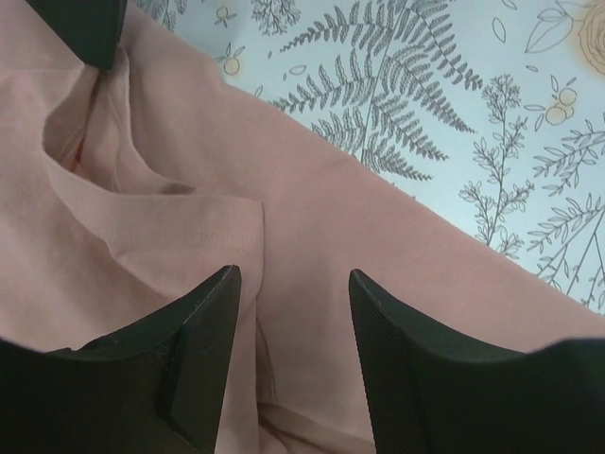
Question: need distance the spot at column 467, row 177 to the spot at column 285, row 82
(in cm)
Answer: 10 cm

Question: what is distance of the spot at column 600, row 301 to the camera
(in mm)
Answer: 177 mm

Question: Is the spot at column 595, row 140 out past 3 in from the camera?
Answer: yes

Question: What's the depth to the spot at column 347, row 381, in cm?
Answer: 18 cm

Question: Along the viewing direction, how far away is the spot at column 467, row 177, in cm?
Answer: 18 cm

